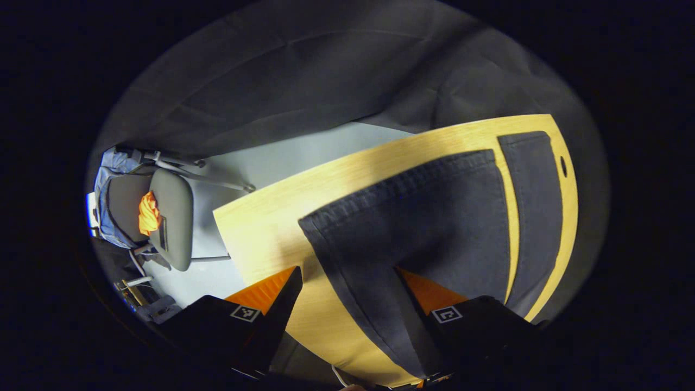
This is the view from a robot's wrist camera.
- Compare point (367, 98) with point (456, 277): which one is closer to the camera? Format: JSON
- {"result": "point (456, 277)"}
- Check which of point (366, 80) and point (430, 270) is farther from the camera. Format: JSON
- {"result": "point (366, 80)"}
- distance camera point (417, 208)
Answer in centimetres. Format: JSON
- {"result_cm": 15.1}
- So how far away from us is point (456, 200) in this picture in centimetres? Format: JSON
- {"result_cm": 15.0}
